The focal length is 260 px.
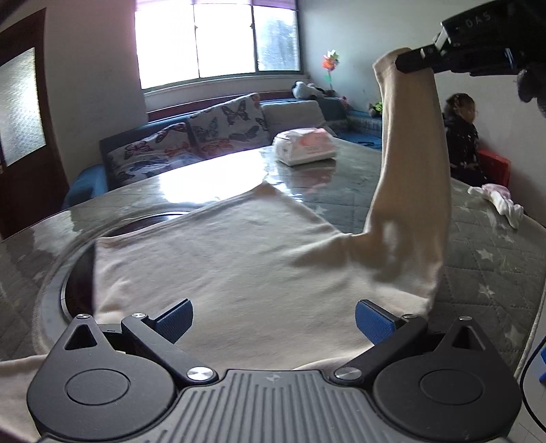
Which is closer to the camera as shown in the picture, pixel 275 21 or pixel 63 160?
pixel 63 160

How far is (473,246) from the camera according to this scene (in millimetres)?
247

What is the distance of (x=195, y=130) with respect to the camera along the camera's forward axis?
167.6 cm

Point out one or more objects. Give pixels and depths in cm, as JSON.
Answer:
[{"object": "white tissue pack", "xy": [303, 147], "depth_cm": 49.9}, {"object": "person", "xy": [462, 136], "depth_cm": 112.0}, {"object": "quilted table", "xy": [485, 258], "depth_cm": 22.5}]

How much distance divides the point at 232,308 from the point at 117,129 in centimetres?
194.9

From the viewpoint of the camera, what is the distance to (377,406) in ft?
0.147

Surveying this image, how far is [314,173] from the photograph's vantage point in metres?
0.467

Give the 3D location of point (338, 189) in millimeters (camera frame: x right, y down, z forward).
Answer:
(106, -82, 399)

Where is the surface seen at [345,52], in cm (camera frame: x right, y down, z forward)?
(77.6, -200.8, 210.2)

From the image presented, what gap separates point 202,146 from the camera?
172.5 cm

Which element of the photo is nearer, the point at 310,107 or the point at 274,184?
the point at 274,184

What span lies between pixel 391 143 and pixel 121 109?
1.993 meters

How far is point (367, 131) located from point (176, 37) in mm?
2194

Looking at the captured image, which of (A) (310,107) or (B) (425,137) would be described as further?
(A) (310,107)

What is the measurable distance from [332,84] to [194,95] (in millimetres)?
1548

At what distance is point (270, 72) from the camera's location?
256.8cm

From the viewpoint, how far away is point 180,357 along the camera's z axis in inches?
2.72

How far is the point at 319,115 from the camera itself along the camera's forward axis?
82.48 inches
